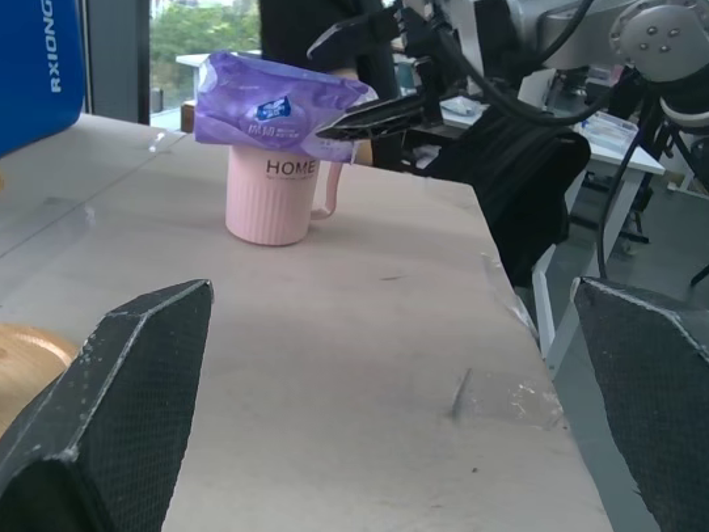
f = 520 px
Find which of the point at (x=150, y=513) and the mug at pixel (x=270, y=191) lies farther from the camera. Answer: The mug at pixel (x=270, y=191).
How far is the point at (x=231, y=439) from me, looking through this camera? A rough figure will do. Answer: ~25 cm.
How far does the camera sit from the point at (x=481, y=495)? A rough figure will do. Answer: ~25 cm.
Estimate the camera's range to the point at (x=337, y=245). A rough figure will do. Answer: ~46 cm.
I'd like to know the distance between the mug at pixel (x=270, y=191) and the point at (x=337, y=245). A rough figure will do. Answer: ~8 cm.
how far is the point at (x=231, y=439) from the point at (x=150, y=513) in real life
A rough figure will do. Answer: ~19 cm.
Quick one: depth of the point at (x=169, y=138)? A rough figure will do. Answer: ~64 cm.
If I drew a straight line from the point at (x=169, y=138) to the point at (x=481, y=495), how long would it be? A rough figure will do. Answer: ~56 cm.
